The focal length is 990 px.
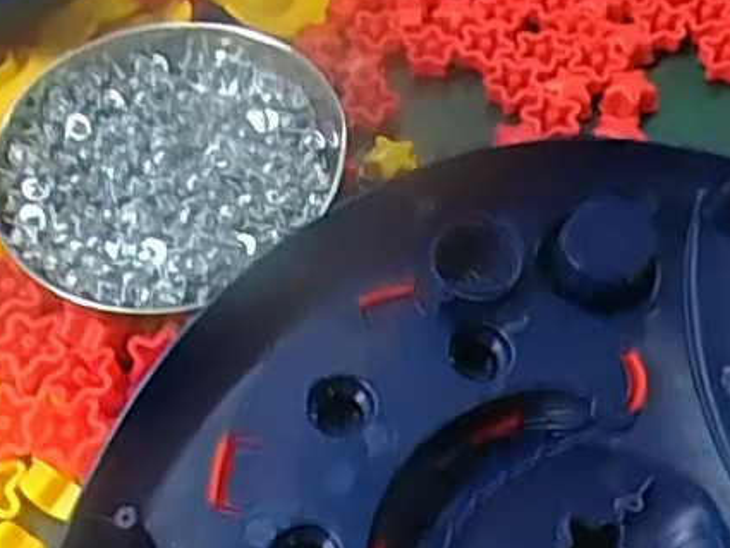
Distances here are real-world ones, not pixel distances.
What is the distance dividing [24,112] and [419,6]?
183 millimetres

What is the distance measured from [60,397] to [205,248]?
0.233 feet

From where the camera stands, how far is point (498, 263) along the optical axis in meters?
0.348

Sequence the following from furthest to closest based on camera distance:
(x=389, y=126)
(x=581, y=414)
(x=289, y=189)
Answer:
(x=389, y=126), (x=289, y=189), (x=581, y=414)

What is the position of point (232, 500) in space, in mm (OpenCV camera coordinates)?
(-40, 68, 300)

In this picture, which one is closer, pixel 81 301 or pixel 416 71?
pixel 81 301

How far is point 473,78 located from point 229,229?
0.151 metres

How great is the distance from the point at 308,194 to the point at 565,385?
4.64 inches

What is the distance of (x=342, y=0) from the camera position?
461 mm

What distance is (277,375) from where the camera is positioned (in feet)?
1.056

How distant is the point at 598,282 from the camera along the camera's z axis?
341 millimetres

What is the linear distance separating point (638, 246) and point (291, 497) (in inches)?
5.90

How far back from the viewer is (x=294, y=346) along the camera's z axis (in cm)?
32.6

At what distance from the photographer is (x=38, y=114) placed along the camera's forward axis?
1.272 feet

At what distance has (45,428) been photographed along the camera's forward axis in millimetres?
337

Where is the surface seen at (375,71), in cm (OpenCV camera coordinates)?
(0.5, -9.1, 44.5)

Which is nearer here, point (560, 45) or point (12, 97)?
point (12, 97)

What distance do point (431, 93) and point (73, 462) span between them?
22.7cm

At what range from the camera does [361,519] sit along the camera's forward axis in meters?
0.299

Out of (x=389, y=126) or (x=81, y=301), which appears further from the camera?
(x=389, y=126)

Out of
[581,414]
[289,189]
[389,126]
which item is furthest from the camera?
[389,126]

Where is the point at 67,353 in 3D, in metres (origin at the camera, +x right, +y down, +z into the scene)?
(-0.105, 0.028, 0.354)

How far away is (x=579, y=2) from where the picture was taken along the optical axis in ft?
1.534
